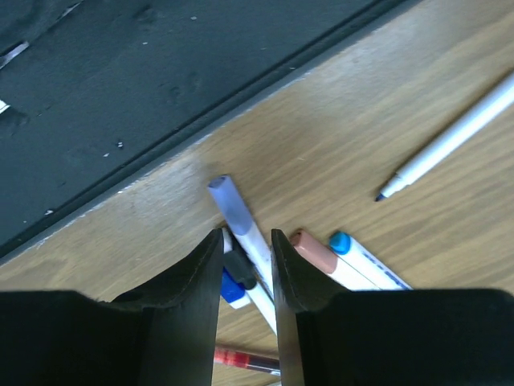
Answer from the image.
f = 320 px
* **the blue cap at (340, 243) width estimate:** 0.4 in.
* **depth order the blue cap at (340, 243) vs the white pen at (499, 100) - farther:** The blue cap.
